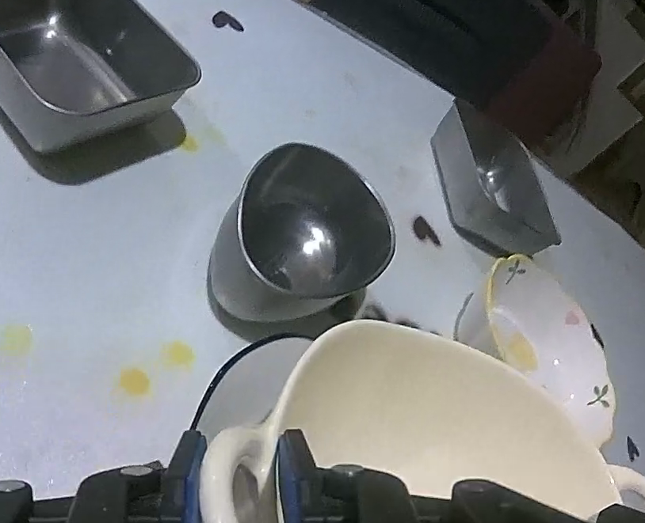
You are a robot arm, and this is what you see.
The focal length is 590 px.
whats closer to the camera pixel (575, 138) or pixel (18, 86) Pixel (18, 86)
Need depth of pixel (505, 109) from the camera. Measure in cm. Roughly is fine. 206 cm
Give me the range from the camera to pixel (85, 56). Measure in cm. Roughly is fine. 33 cm
